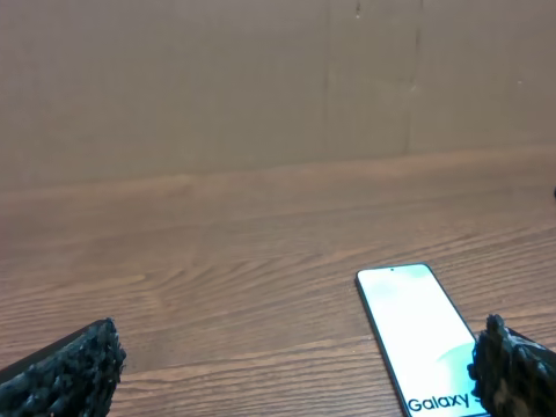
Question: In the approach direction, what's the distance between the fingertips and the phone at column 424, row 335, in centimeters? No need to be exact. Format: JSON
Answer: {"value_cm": 16}

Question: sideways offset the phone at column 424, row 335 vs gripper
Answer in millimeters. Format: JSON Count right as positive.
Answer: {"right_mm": 96}

